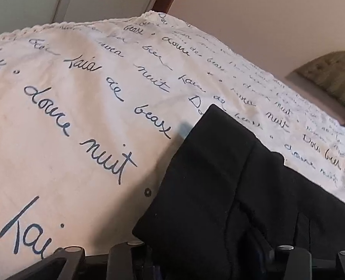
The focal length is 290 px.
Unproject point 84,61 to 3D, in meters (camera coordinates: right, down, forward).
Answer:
(-0.076, -0.067, 0.233)

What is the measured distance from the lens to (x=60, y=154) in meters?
0.145

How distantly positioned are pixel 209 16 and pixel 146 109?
1.322m

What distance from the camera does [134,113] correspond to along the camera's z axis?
209 mm

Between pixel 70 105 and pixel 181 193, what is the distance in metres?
0.095

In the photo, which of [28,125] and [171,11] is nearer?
[28,125]

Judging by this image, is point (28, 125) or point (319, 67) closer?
point (28, 125)

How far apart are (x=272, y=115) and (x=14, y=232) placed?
346 millimetres

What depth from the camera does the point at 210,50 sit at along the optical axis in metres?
0.494

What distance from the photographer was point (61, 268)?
85 millimetres

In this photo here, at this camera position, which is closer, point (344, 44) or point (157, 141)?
point (157, 141)

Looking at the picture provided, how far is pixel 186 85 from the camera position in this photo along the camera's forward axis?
1.021 feet

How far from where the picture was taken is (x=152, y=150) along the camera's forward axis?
0.188m

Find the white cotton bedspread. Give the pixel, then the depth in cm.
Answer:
(32, 125), 14.9 cm

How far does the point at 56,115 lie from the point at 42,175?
0.157 ft

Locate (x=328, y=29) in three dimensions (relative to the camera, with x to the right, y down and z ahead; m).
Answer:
(0.736, -0.563, 1.186)

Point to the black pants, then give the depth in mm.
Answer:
[231,201], 147 mm

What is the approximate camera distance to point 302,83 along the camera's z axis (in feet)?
4.357

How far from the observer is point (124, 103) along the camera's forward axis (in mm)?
215
